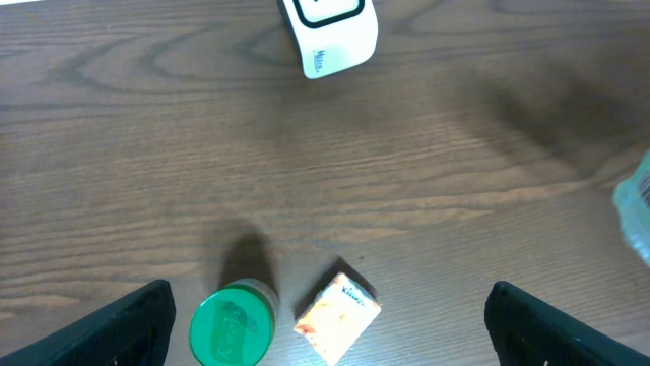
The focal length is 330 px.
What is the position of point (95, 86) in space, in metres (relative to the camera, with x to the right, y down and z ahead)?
(-0.263, -0.109, 0.371)

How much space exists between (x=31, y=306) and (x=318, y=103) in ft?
1.185

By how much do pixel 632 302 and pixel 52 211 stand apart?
0.641 meters

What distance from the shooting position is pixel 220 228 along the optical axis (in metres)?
0.352

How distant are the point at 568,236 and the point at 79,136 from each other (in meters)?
0.562

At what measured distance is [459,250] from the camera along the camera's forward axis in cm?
36.6

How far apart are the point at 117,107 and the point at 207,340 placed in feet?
0.909

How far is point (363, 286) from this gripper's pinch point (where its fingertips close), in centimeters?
27.0

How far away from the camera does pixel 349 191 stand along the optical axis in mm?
369

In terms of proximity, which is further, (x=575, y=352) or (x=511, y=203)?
(x=511, y=203)

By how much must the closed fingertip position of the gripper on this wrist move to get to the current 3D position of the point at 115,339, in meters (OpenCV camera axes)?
(-0.047, 0.001, -0.022)

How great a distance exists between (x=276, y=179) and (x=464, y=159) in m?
0.219

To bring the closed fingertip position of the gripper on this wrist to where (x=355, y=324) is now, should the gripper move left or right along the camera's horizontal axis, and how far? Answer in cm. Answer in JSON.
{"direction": "right", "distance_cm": 2.8}

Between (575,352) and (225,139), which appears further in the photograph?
(225,139)

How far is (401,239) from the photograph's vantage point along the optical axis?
0.364 meters

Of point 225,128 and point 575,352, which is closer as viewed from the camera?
point 575,352

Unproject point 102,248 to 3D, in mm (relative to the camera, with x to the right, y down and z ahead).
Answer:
(-235, 68, 339)

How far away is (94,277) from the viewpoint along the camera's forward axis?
1.096 ft

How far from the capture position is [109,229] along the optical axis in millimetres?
343

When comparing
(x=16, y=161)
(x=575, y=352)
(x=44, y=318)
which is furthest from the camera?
(x=16, y=161)

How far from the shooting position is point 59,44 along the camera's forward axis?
37.7cm

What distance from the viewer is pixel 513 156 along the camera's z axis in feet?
1.283

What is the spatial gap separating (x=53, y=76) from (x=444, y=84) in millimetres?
455

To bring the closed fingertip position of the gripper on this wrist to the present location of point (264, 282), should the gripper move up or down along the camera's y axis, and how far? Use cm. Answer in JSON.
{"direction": "down", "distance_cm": 7.0}

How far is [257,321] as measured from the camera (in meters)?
0.259

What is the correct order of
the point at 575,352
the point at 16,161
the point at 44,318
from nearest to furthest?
1. the point at 575,352
2. the point at 44,318
3. the point at 16,161

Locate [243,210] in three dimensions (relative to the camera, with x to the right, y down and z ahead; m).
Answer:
(-0.092, 0.030, 0.357)
